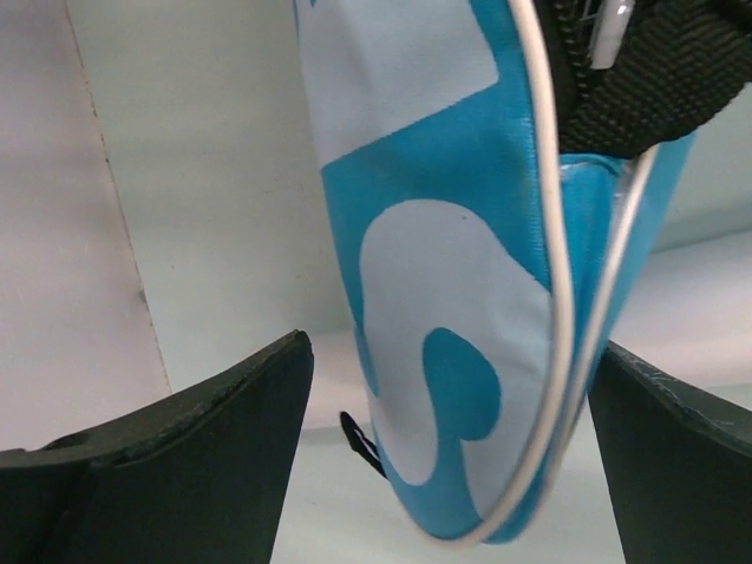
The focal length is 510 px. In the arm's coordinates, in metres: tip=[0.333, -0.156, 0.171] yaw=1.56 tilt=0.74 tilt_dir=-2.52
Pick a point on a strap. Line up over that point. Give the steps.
Strap: at (704, 46)
Where the gripper would land: (582, 239)
Offset right in the image ≈ 0.061 m
Offset up in the image ≈ 0.074 m
Image right, in the arm's axes = (cos(yaw), sin(yaw)) = (cos(1.56), sin(1.56)) = (0.011, 1.000)
Image up, in the arm's axes = (-sin(yaw), cos(yaw)) = (-1.000, 0.011)
Move = offset right × image right + offset up × image up = 0.061 × (0.011, 1.000) + 0.074 × (-1.000, 0.011) = (-0.073, 0.062) m
Goal = tip + move = (0.333, -0.156) + (-0.073, 0.062) = (0.260, -0.094) m
Distance to move = √((-0.073)² + 0.062²) = 0.096 m
Lined up already (within 0.02 m)? 0.096 ≥ 0.02, so no
